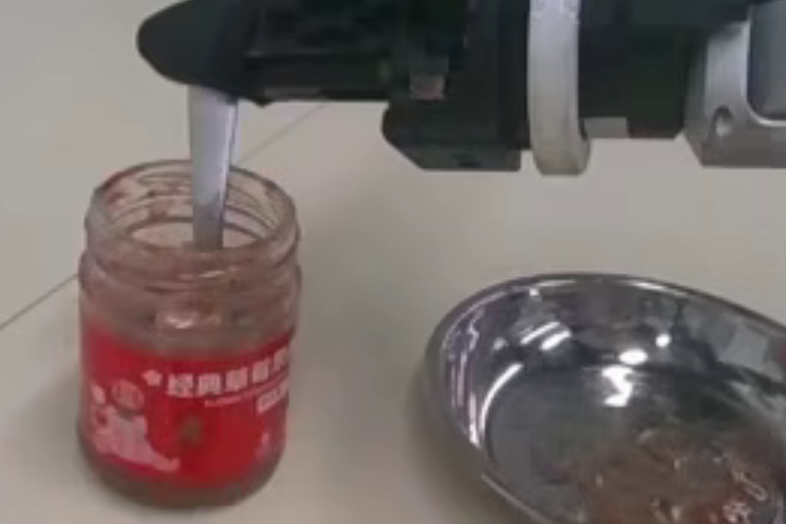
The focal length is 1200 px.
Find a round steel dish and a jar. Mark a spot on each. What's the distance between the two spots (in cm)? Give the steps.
Round steel dish: pixel (621, 405), depth ≈ 37.5 cm
Jar: pixel (185, 326), depth ≈ 29.0 cm
Difference in the image plane ≈ 13.2 cm
Depth difference = 37.5 - 29.0 = 8.5 cm
Distance = sqrt(difference in the image plane^2 + depth difference^2) = sqrt(13.2^2 + 8.5^2) = 15.7 cm
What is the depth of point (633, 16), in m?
0.25
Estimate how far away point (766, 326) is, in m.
0.38
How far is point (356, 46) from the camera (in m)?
0.28
